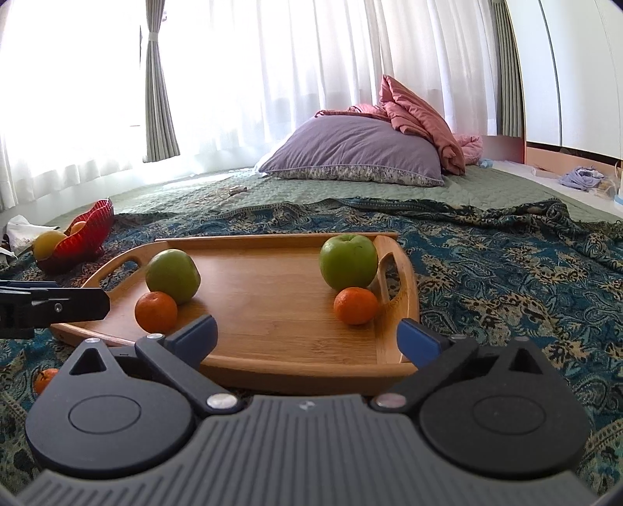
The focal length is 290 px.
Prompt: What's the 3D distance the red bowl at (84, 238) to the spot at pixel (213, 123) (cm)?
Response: 147.4 centimeters.

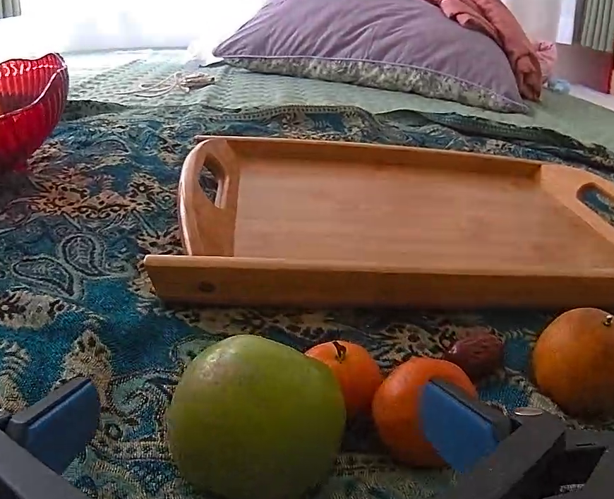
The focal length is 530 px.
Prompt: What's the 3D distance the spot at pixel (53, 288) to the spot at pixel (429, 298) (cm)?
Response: 20.5 centimeters.

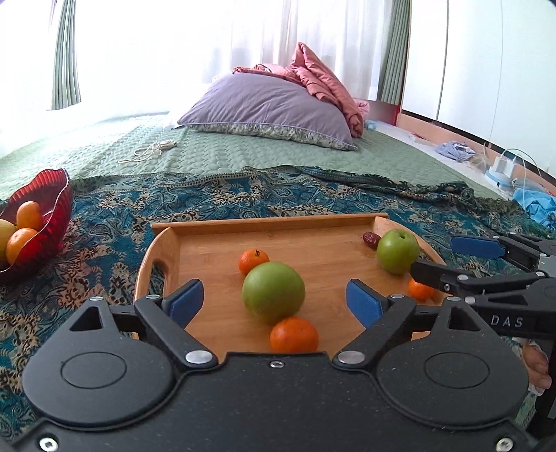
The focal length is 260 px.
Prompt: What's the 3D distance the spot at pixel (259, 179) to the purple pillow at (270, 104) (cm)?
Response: 51.0 centimeters.

